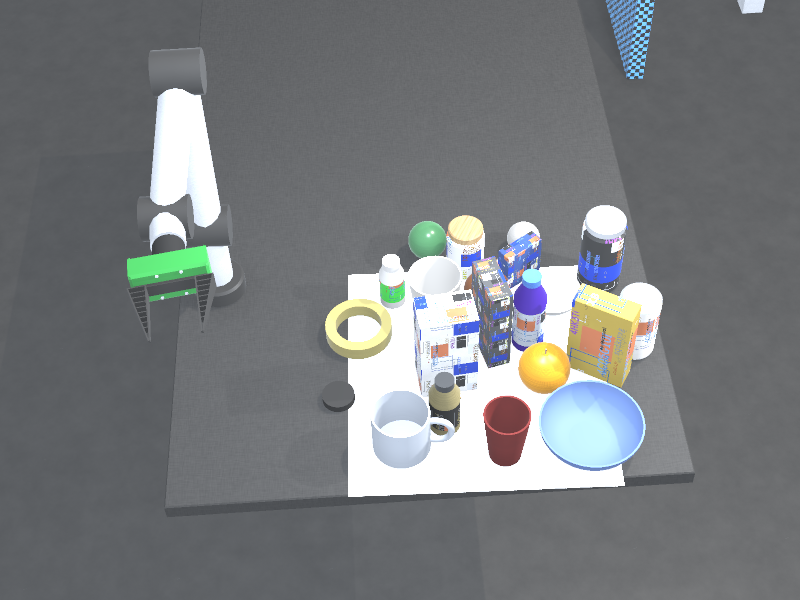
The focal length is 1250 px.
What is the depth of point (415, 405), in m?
1.907
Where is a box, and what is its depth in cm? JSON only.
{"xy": [520, 257], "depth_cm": 207.7}
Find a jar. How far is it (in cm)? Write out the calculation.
Location: (465, 242)
Opposite edges: (466, 215), (466, 279)
Size in pixels = 279 − 215 = 64 px
True size ≈ 11.1 cm
Depth = focal length × true size ÷ size in pixels = 1250 × 11.1 ÷ 64 = 216.8 cm
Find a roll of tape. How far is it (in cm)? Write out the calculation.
Location: (357, 310)
Opposite edges: (325, 329), (391, 329)
Size in pixels = 391 − 325 = 66 px
True size ≈ 10.8 cm
Depth = focal length × true size ÷ size in pixels = 1250 × 10.8 ÷ 66 = 204.5 cm
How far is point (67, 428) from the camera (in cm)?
298.2
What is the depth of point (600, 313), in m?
1.877
